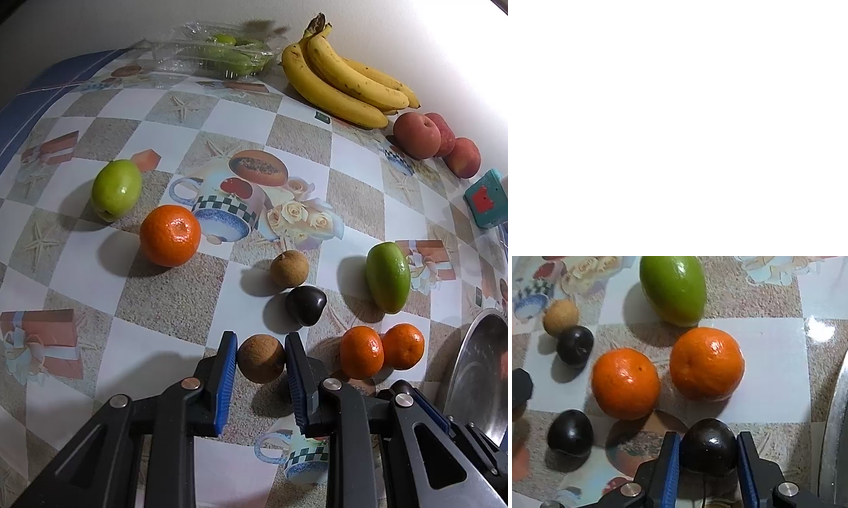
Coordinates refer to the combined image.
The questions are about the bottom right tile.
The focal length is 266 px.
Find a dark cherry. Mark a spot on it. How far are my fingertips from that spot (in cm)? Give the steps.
Where the fingertips would meet: at (706, 444), depth ≈ 12.9 cm
Dark cherry: at (707, 452), depth ≈ 11.4 cm
Forward = object depth - fingertip depth = 11.4 - 12.9 = -1.5 cm
Right of the fingertips ≈ 0.0 cm
Down from the fingertips ≈ -0.1 cm
Distance = √(forward² + right² + down²) = √((-1.5)² + 0.0² + (-0.1)²) = 1.5 cm
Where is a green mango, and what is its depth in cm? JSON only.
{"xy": [673, 282], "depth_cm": 13.4}
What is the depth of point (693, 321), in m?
0.146
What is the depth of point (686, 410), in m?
0.144
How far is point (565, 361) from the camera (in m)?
0.149
